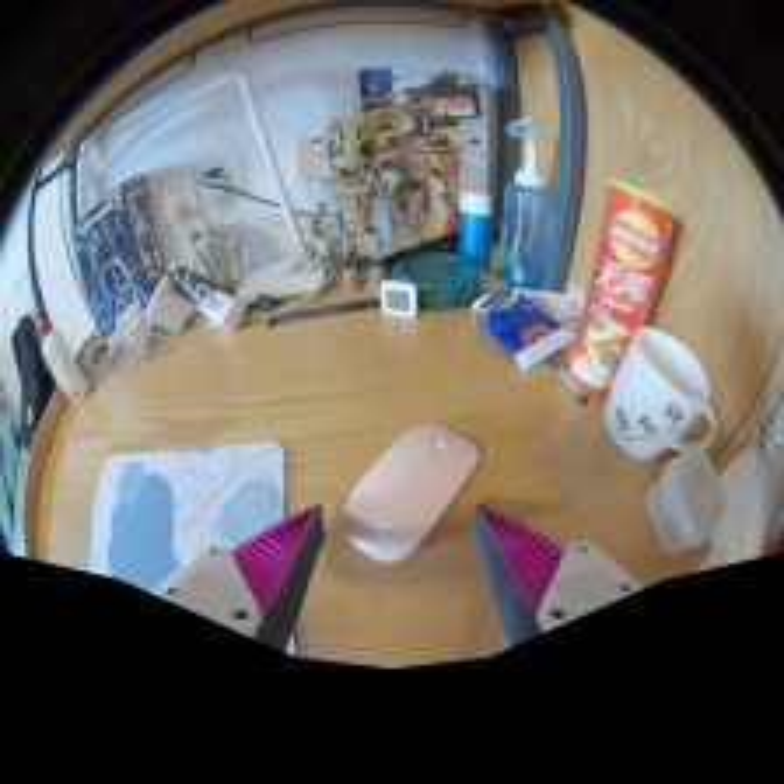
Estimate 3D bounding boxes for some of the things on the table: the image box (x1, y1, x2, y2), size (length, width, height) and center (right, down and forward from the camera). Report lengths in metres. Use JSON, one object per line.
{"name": "pink computer mouse", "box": [343, 424, 480, 564], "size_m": [0.111, 0.058, 0.019], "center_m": [0.014, 0.070, 0.212]}

